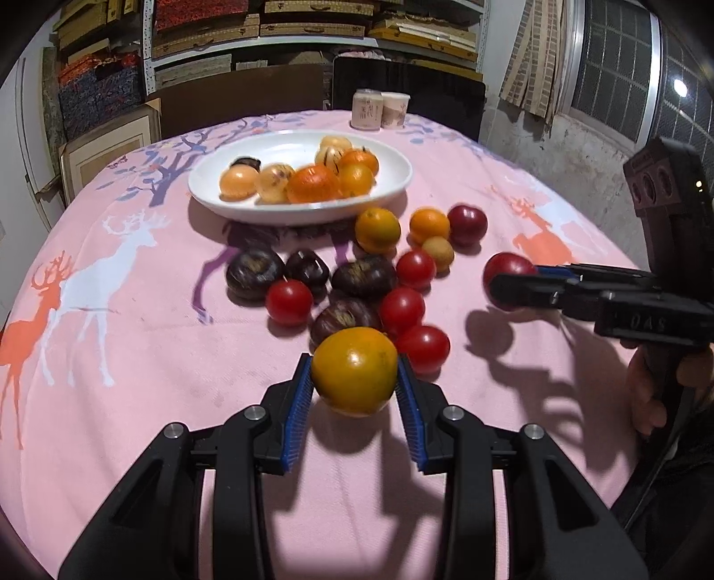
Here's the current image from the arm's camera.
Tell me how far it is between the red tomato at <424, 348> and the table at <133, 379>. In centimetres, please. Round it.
It comes to 18 centimetres.
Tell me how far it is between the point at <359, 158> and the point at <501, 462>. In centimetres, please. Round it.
It comes to 29 centimetres.
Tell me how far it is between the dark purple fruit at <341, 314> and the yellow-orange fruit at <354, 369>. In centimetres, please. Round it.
It comes to 6 centimetres.
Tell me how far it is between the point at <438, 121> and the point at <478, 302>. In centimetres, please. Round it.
It comes to 160 centimetres.
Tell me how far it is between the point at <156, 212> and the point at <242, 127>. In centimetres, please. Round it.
It comes to 36 centimetres.
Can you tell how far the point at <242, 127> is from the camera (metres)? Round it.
The camera is 0.50 metres from the point at <242, 127>.
